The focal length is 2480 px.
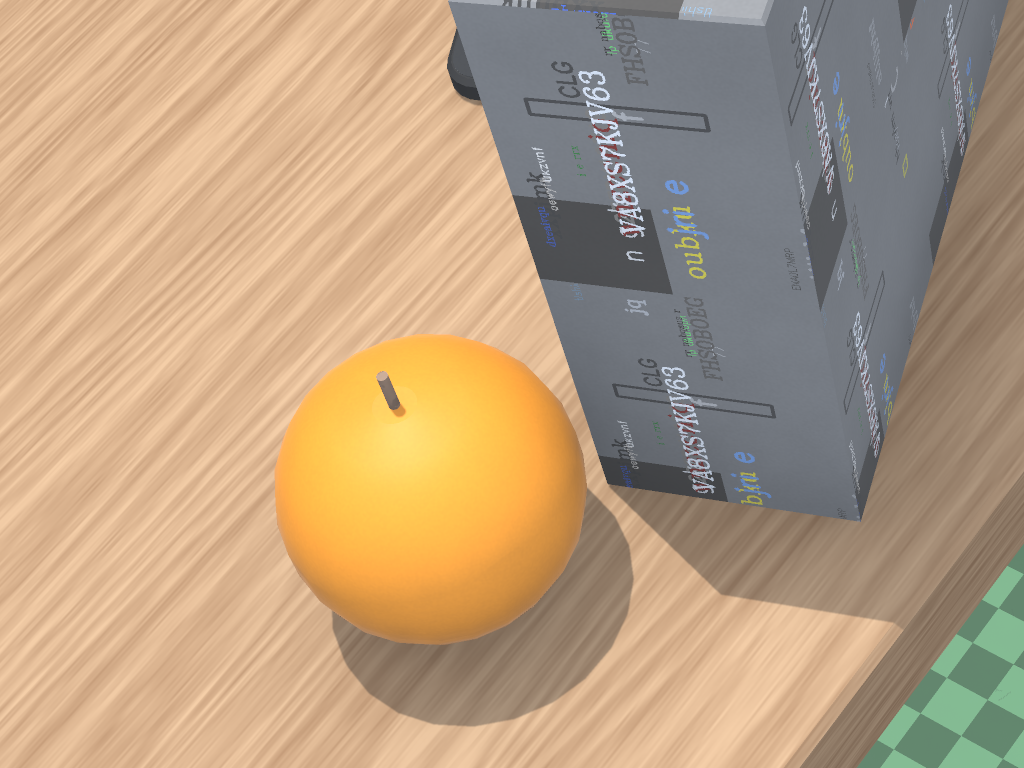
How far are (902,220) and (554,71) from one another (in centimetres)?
12.4

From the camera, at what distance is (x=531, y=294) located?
610 mm

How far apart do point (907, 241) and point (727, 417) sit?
6.3cm

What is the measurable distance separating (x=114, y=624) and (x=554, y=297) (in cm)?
14.0

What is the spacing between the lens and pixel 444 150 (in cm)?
64.6

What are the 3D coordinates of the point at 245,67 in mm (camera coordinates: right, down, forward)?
(-73, -87, 682)

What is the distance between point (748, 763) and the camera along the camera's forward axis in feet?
1.71

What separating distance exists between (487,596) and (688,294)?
0.253ft

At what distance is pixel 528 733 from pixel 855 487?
3.50 inches

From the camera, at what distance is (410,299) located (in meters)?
0.62

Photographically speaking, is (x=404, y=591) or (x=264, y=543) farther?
(x=264, y=543)

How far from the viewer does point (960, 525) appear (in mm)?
544

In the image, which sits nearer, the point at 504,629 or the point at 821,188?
the point at 821,188

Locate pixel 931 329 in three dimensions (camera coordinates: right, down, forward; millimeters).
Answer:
(98, -13, 577)

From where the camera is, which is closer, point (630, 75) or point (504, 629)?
point (630, 75)

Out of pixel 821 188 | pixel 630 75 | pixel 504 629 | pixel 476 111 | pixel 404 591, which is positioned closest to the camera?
pixel 630 75

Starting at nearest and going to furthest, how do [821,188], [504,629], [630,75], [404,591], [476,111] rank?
[630,75] < [821,188] < [404,591] < [504,629] < [476,111]

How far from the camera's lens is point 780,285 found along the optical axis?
0.49 metres

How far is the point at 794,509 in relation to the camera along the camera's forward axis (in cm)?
55.3

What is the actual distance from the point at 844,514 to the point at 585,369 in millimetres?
68

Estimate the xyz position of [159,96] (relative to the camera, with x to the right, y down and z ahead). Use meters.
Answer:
(-0.097, -0.079, 0.682)

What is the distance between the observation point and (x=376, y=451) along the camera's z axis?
513 mm

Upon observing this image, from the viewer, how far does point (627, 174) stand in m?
0.47
